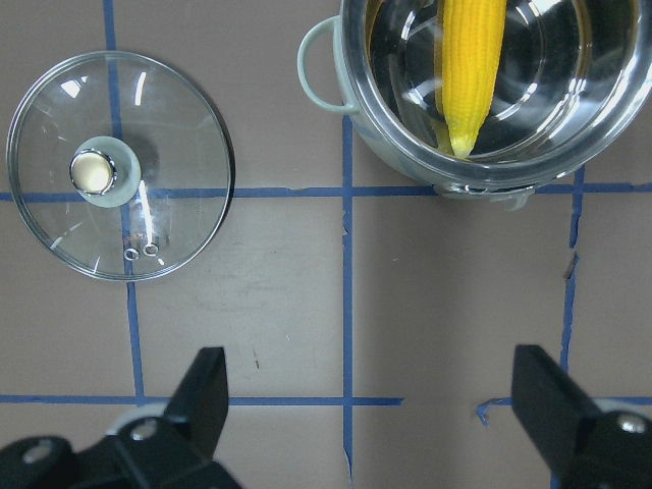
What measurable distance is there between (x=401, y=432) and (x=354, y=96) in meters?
0.380

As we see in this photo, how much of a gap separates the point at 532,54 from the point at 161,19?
1.181ft

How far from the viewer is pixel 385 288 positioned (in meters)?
0.517

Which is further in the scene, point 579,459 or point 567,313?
point 567,313

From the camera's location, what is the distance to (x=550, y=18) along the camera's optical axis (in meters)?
0.418

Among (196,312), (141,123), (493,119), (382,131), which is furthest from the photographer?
(196,312)

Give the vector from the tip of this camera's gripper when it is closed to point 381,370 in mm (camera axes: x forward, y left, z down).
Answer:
(373, -41, 104)

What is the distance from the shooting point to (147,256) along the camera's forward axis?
20.47 inches

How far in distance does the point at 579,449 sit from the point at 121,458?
0.311ft

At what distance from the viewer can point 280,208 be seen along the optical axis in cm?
50.7

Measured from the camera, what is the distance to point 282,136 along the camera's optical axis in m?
0.494

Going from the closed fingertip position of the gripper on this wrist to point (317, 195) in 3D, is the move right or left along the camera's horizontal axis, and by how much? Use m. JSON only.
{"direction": "left", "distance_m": 0.029}

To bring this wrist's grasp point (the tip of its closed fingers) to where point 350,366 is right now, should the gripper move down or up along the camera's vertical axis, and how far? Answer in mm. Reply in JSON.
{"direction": "down", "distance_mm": 99}

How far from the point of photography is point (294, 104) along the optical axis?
0.489m

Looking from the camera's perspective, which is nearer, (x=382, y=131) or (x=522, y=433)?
(x=382, y=131)

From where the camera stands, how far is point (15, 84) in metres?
0.493

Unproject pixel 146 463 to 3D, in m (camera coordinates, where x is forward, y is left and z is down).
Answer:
(0.088, 0.035, 0.041)

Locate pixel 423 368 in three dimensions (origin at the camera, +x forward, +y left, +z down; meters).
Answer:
(0.530, -0.099, 0.139)

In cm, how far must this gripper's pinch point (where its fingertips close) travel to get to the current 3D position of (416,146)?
23.8

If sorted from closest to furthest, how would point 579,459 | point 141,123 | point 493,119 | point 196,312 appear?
1. point 579,459
2. point 493,119
3. point 141,123
4. point 196,312

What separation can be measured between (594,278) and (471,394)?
0.601 feet

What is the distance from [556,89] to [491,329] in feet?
0.831

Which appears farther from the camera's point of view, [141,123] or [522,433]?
[522,433]

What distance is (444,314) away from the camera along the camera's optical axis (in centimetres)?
51.9

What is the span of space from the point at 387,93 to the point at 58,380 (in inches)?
19.02

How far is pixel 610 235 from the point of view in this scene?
1.639 feet

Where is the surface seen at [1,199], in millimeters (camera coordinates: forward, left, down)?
(514, 360, -47)
